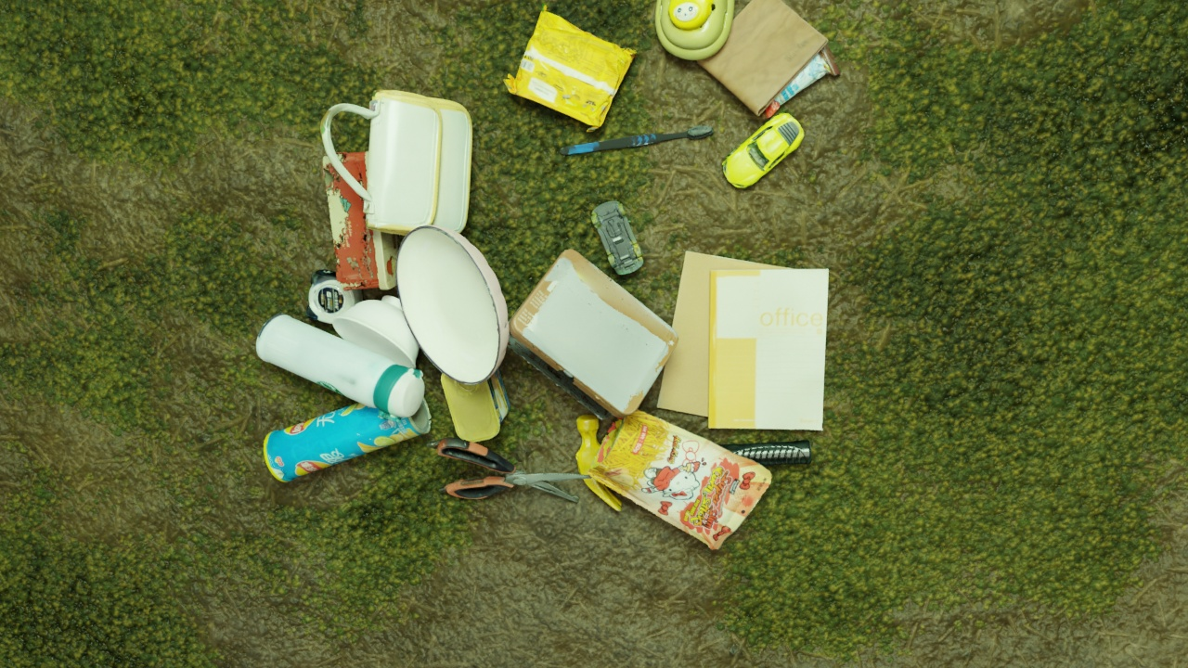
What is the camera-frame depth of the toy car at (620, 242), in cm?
105.0
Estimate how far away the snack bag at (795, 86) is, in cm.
99.3
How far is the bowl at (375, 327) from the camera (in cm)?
108.4
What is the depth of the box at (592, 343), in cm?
101.5
